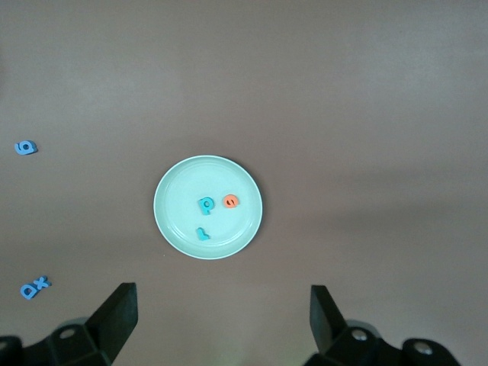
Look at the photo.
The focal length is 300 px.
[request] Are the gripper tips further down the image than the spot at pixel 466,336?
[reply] No
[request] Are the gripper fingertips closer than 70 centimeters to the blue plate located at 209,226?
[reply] Yes
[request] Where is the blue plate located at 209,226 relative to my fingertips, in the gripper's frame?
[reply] Left by 5.6 centimeters, down by 6.9 centimeters, forward by 40.0 centimeters
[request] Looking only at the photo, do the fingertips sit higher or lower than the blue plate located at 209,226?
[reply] Lower
